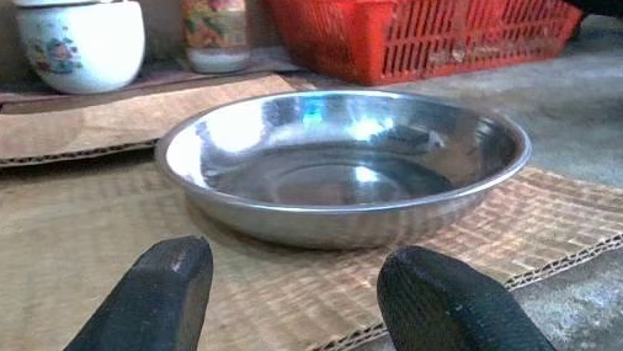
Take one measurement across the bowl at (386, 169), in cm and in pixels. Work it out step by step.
Real span ≈ 13.2 cm
Edges: (163, 169), (520, 169)
Apparent span = 520 - 163 = 357 px
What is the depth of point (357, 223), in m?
0.167
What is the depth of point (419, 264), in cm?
8.7
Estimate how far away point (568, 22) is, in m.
0.525
